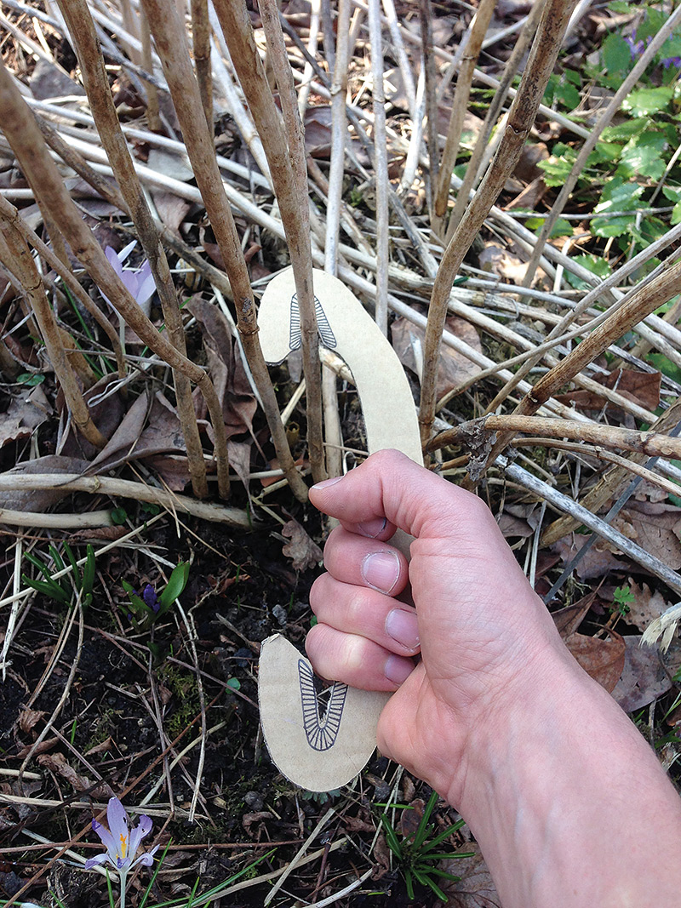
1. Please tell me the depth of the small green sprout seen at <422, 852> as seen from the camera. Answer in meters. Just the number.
0.393
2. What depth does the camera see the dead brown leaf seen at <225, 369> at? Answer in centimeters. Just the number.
47.3
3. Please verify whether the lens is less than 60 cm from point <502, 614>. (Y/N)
Y
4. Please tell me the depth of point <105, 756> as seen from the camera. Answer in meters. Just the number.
0.405
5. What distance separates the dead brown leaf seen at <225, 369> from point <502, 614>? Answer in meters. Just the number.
0.219
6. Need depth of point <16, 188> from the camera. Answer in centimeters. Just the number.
52.8
